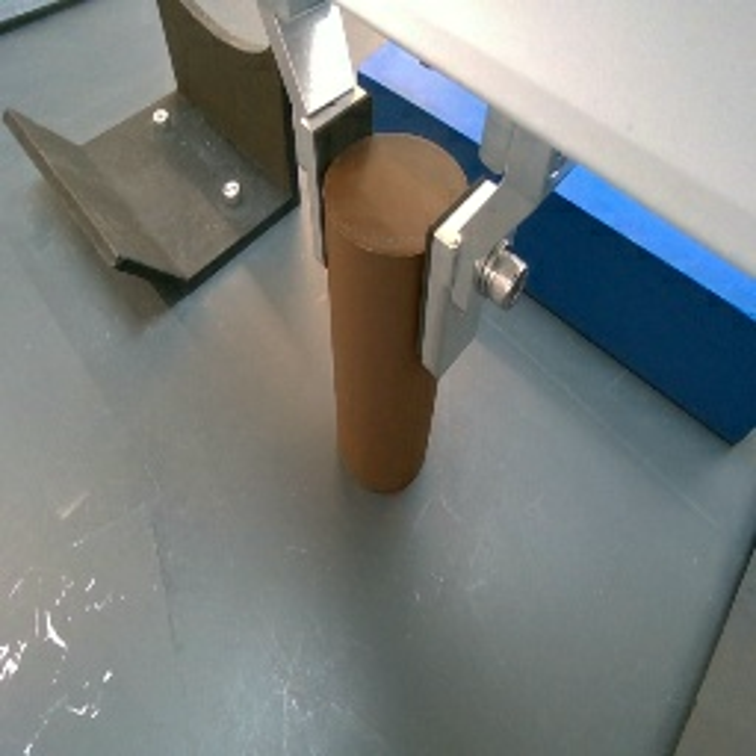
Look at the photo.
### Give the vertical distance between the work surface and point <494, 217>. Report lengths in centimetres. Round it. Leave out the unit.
11

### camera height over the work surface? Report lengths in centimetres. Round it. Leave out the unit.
18

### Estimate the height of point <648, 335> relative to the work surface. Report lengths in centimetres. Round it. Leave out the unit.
2

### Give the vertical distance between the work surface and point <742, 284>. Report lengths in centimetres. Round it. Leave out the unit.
5

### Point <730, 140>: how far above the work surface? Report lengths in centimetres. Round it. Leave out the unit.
15

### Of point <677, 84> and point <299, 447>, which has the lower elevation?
point <299, 447>

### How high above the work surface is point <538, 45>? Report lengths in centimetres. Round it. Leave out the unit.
15

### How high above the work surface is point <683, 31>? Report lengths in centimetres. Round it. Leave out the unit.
16

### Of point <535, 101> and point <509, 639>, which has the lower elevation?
point <509, 639>

